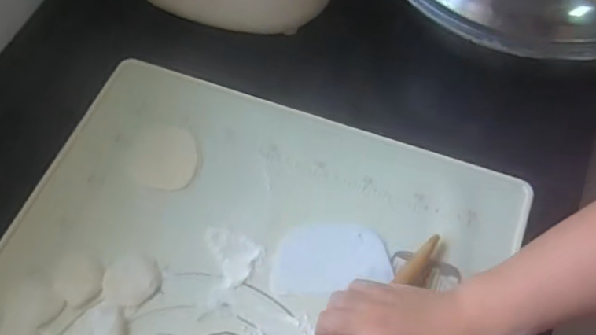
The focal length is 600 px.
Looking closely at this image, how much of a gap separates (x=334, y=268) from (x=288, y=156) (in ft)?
0.396

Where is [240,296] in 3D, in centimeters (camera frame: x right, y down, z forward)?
(-5.0, 11.3, 51.9)

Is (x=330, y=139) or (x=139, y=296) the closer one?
(x=139, y=296)

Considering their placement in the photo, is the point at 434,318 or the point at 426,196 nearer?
the point at 434,318

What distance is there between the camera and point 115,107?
0.622 metres

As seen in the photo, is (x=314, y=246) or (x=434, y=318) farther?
(x=314, y=246)

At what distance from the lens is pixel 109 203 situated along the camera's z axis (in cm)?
56.2

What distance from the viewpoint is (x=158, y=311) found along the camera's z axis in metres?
0.516

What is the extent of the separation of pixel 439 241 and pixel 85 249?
1.049ft

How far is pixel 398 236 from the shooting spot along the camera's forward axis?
53.6 cm

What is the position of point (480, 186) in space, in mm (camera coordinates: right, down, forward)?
(168, 18, 550)

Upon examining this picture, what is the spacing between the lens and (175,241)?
1.791 feet

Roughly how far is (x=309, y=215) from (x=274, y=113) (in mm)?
119

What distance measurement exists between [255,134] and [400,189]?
0.498 ft

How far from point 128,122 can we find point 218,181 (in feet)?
0.403

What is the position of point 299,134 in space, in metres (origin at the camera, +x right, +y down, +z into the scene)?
(0.002, -0.033, 0.588)

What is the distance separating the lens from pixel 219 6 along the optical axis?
0.619m

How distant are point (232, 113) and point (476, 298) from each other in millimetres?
306

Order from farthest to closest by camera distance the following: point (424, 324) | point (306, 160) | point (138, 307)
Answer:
point (306, 160) > point (138, 307) > point (424, 324)

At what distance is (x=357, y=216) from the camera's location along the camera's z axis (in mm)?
549

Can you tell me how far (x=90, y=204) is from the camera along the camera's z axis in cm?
56.3

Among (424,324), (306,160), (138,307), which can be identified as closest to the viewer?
(424,324)

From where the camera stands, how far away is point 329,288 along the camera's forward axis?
1.695 feet
